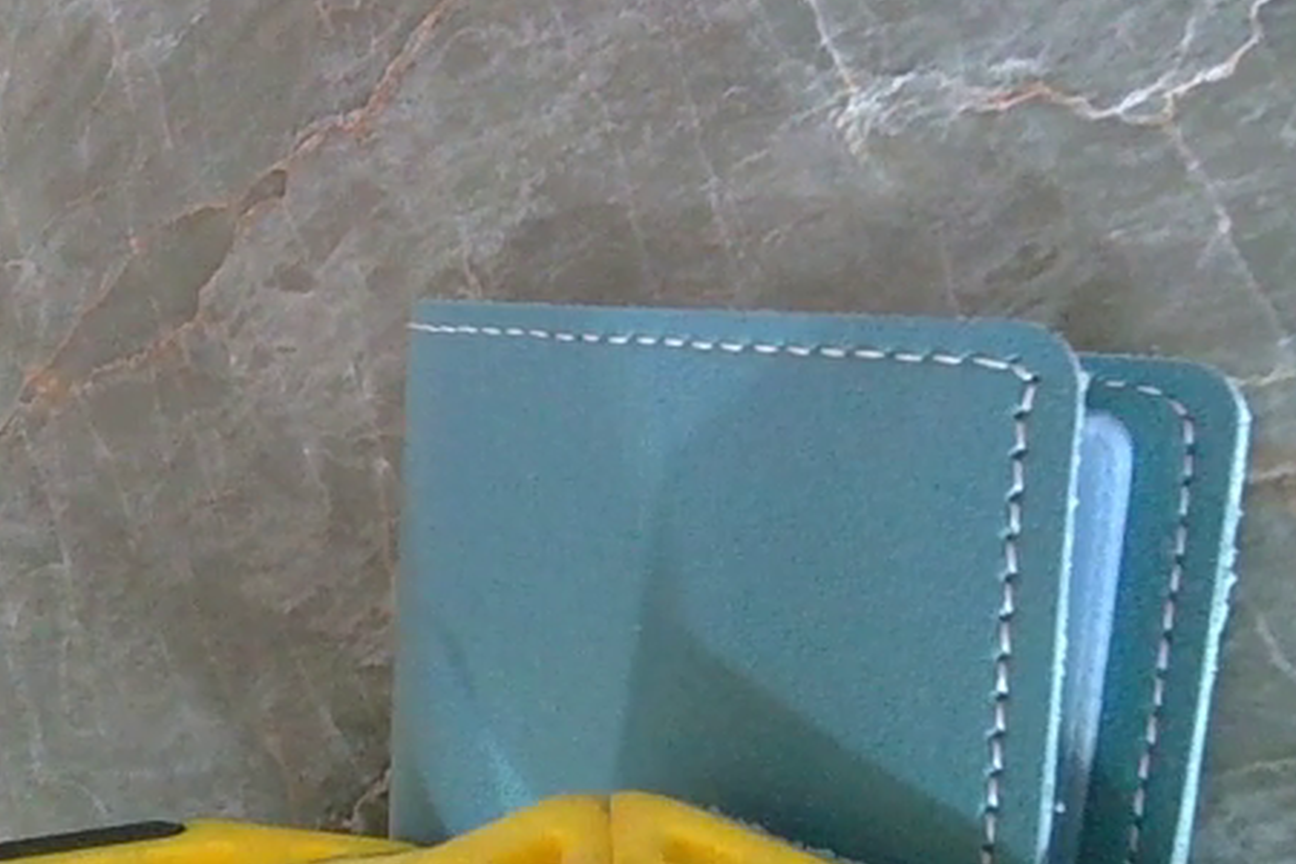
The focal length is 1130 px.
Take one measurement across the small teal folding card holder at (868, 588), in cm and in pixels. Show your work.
Physical size ≈ 7.7 cm
Edge pixels: (398, 666), (1199, 727)
Apparent size = sqrt((1199 - 398)^2 + (727 - 666)^2) = 803 px
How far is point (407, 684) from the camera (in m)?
0.122
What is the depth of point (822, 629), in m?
0.090
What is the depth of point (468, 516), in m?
0.114
